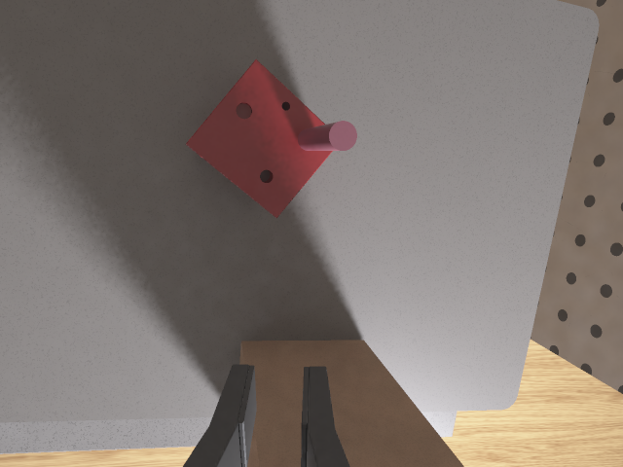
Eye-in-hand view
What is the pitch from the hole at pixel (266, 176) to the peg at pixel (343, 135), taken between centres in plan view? ~3.3 cm
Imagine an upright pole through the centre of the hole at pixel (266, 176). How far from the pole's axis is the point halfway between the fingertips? ~6.4 cm
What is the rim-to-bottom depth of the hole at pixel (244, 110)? ~0.5 cm
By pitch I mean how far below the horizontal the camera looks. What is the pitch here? ~73°
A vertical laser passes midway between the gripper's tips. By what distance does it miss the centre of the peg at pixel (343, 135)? ~9.2 cm
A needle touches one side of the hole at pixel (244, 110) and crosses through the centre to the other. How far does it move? ~0.9 cm
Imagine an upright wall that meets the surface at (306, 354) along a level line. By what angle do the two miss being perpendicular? ~90°
